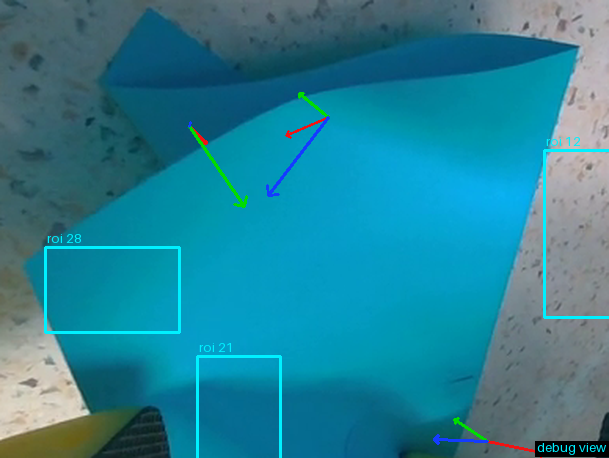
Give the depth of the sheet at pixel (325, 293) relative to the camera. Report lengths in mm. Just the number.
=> 122
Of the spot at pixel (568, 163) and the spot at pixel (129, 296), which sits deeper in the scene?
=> spot at pixel (568, 163)
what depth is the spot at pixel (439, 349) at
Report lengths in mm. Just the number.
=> 156
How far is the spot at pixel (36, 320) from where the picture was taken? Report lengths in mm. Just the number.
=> 107
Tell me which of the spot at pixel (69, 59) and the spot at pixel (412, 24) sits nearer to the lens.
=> spot at pixel (69, 59)
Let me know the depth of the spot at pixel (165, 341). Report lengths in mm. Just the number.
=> 105
